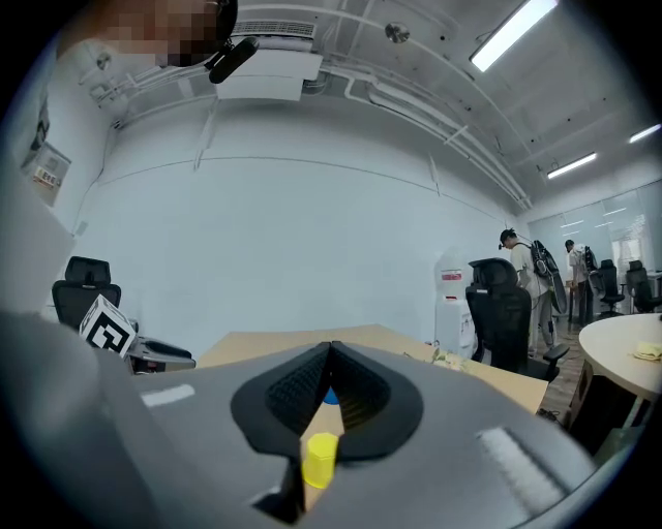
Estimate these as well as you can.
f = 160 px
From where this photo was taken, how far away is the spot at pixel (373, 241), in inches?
Maybe 50.7 inches.
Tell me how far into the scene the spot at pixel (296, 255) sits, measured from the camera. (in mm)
About 1102 millimetres.
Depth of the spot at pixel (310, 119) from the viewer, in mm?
Its depth is about 1342 millimetres.
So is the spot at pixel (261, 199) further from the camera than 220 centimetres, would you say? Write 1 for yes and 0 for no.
0
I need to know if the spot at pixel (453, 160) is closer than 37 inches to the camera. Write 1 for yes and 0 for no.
0
